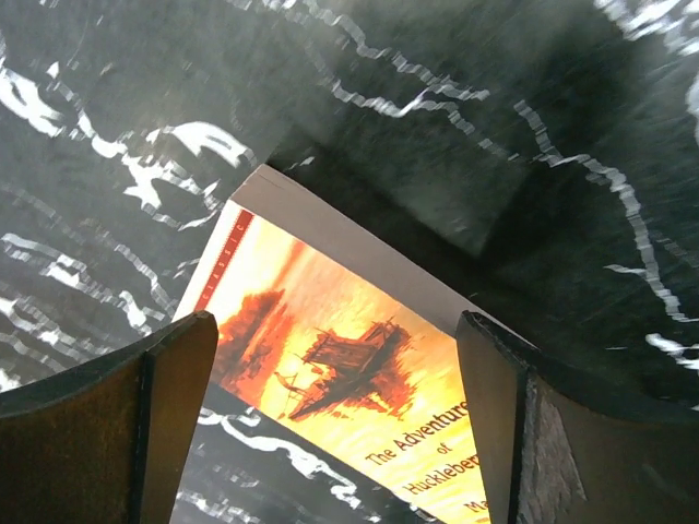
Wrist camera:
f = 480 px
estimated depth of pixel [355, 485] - 0.27 m
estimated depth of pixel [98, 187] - 0.19 m
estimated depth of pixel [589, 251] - 0.14 m
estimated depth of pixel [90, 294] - 0.23 m
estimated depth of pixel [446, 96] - 0.13 m
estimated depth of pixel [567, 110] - 0.12 m
